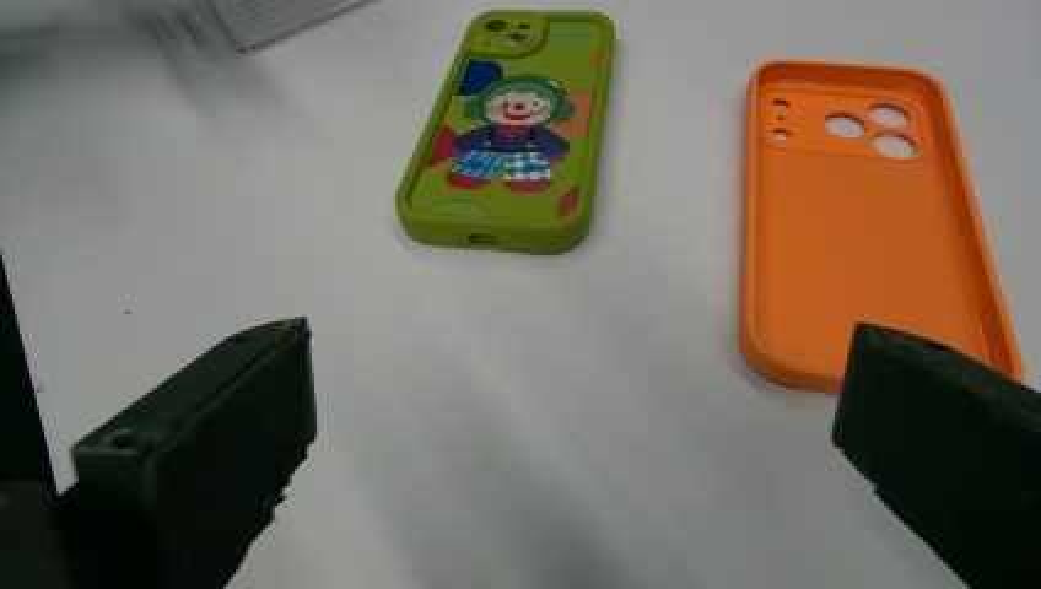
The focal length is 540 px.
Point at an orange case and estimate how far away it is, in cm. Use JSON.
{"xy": [865, 241], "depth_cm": 18.8}
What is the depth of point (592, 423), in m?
0.162
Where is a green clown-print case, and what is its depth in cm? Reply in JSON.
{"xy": [499, 177], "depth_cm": 21.0}
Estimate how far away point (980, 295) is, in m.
0.168
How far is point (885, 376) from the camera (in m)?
0.079
